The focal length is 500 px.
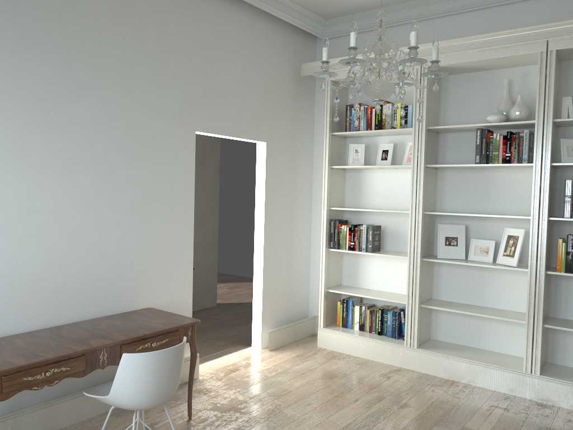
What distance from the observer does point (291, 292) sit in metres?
5.19

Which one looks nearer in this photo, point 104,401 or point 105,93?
point 104,401

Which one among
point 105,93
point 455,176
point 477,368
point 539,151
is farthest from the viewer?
point 455,176

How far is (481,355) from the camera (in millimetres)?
4180

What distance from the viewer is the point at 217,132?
4215 mm

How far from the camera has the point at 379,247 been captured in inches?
189

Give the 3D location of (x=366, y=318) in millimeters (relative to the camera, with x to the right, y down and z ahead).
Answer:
(773, 1006, 4809)

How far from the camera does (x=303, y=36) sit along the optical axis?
16.8ft

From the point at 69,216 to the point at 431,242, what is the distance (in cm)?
305

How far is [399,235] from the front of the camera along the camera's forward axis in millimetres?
4818

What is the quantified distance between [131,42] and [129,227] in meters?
1.31

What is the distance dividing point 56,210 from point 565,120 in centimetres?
361

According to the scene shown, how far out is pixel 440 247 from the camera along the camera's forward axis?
14.3 ft

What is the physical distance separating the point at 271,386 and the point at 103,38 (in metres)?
2.82

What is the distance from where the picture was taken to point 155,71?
145 inches

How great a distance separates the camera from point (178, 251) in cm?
393

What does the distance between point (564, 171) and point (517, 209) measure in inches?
18.1

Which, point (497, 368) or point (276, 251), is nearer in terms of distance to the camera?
point (497, 368)

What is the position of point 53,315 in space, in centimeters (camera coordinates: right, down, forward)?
(-147, 64, 314)

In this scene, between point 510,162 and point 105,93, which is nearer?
point 105,93

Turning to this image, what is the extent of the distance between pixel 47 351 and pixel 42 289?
24.4 inches

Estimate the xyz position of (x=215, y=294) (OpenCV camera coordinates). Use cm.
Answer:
(-95, 105, 658)

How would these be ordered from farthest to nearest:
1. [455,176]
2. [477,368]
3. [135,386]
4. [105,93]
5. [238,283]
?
[238,283] > [455,176] > [477,368] > [105,93] > [135,386]
